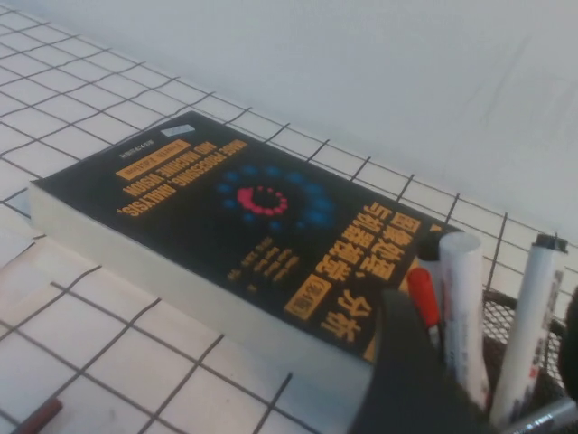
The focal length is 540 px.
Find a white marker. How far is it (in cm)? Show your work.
Pixel: (462, 290)
Opposite edges: (444, 321), (482, 319)
Apparent span = sqrt((482 - 444)**2 + (321 - 319)**2) = 38 px
True span ~ 1.5 cm
Depth = focal length * true span / apparent span = 540 * 1.5 / 38 = 21.3 cm
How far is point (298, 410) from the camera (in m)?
0.300
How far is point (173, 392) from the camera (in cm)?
29.1
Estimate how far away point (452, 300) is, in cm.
20.5
